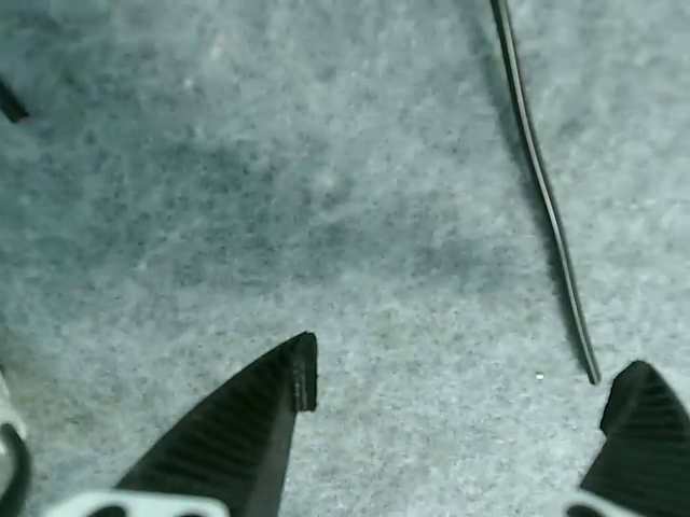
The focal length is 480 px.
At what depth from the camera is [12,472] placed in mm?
153

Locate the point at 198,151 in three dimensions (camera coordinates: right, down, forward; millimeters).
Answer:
(-39, -27, 121)

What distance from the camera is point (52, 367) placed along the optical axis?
0.468 ft

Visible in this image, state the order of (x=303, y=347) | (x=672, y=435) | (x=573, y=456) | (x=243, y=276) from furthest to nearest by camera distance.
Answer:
(x=573, y=456) > (x=243, y=276) > (x=303, y=347) > (x=672, y=435)

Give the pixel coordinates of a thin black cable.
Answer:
[542, 182]

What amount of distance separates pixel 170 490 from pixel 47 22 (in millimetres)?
107

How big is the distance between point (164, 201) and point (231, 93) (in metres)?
0.033

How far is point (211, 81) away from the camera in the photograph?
11.6cm

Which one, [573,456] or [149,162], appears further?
[573,456]

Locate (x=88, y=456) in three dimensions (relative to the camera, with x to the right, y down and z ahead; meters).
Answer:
(-0.085, 0.062, 0.154)

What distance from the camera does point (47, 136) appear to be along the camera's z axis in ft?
0.394

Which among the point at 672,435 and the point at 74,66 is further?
the point at 74,66

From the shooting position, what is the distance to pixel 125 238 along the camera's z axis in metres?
0.129

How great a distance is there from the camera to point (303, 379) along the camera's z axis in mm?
109

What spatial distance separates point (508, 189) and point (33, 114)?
119mm

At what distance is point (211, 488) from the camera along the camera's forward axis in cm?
8.0

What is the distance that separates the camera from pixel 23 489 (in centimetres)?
15.6

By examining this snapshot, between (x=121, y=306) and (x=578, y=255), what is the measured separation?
126mm
